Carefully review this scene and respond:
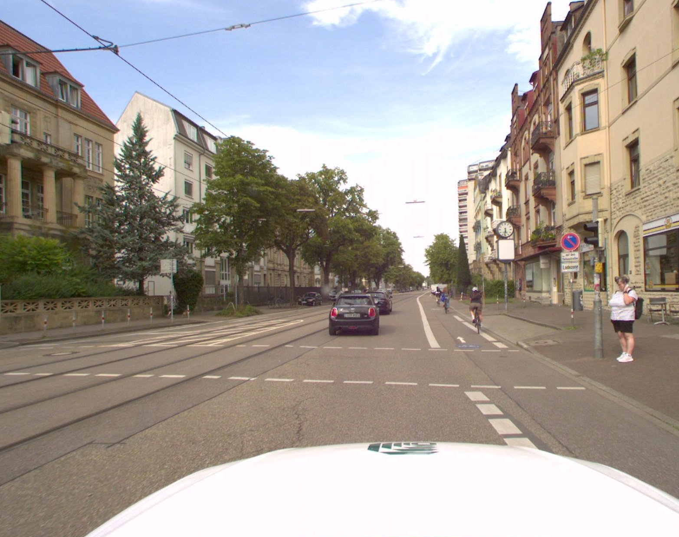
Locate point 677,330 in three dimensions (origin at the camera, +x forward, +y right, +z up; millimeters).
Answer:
(10287, 9246, -1656)

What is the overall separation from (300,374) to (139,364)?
4.11 meters

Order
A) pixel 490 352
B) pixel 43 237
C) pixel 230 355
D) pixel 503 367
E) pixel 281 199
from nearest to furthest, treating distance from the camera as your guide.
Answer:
pixel 503 367, pixel 490 352, pixel 230 355, pixel 43 237, pixel 281 199

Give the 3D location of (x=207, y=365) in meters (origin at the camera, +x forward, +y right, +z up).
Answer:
(9.01, -2.61, -1.98)

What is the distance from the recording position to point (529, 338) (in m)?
11.3

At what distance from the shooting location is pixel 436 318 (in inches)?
873

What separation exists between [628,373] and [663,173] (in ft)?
36.6

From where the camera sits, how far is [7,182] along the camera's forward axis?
26.7 meters

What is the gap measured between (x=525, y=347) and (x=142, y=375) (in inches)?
342

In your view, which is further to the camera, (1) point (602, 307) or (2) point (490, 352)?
(2) point (490, 352)

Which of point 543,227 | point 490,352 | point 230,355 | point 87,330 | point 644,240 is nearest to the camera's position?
point 490,352

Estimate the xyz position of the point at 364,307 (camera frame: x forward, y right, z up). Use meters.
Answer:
(13.70, 0.89, -1.26)

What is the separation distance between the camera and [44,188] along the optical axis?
26.9 metres

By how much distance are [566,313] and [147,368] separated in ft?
55.7

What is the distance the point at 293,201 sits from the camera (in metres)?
41.0

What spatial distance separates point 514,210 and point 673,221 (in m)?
26.3

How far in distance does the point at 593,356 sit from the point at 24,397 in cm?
1001

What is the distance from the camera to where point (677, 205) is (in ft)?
42.2

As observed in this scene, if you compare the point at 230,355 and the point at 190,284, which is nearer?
the point at 230,355

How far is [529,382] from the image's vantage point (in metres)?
6.46

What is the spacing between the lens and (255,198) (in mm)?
31594

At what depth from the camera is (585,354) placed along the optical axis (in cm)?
842

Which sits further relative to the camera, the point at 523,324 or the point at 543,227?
the point at 543,227
